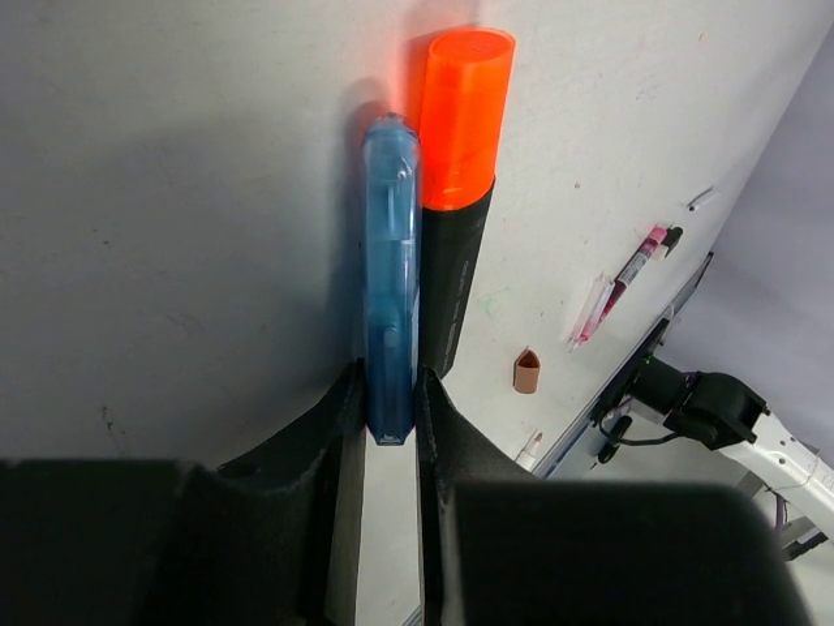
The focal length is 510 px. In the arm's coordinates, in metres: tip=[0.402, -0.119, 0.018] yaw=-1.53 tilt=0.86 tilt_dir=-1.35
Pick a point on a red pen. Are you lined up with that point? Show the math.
Red pen: pixel (649, 244)
Going straight down, the gripper lands at: (369, 359)
Gap right in the picture ~ 0.278 m
Gap up in the picture ~ -0.099 m (as if seen from straight overhead; perspective puts the point's pixel above the landing spot)
Picture right, in the arm's axes = (cos(yaw), sin(yaw)) = (cos(-1.53), sin(-1.53)) = (0.041, -0.999)
Picture up, in the arm's axes = (-sin(yaw), cos(yaw)) = (0.999, 0.041)
Move = gap right * picture right + gap up * picture up = 0.278 * (0.041, -0.999) + (-0.099) * (0.999, 0.041) = (-0.088, -0.282) m
Target = tip + move = (0.402, -0.119) + (-0.088, -0.282) = (0.314, -0.401) m
Distance to move = sqrt((-0.088)**2 + (-0.282)**2) = 0.295 m
Lined up (within 0.02 m)? 0.295 >= 0.02, so no
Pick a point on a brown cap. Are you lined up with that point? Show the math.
Brown cap: pixel (525, 377)
Going straight down, the gripper lands at: (369, 359)
Gap right in the picture ~ 0.110 m
Gap up in the picture ~ -0.102 m
Picture right, in the arm's axes = (cos(yaw), sin(yaw)) = (cos(-1.53), sin(-1.53)) = (0.041, -0.999)
Picture up, in the arm's axes = (-sin(yaw), cos(yaw)) = (0.999, 0.041)
Move = gap right * picture right + gap up * picture up = 0.110 * (0.041, -0.999) + (-0.102) * (0.999, 0.041) = (-0.097, -0.114) m
Target = tip + move = (0.402, -0.119) + (-0.097, -0.114) = (0.305, -0.233) m
Distance to move = sqrt((-0.097)**2 + (-0.114)**2) = 0.150 m
Lined up (within 0.02 m)? 0.150 >= 0.02, so no
